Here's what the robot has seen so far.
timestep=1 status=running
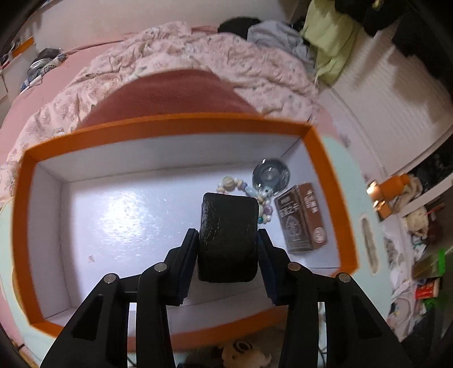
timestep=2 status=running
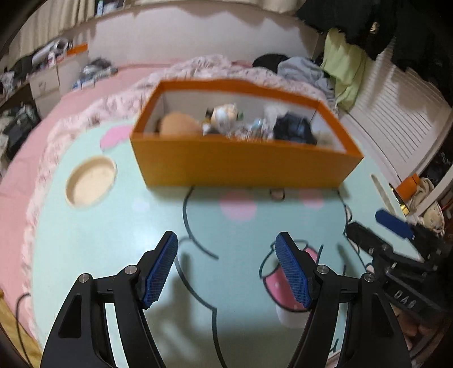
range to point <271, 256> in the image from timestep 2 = 0.146 m.
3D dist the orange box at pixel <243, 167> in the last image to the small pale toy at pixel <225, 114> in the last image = 0.094 m.
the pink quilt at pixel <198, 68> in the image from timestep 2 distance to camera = 0.813 m.
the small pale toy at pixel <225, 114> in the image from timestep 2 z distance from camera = 0.206 m.
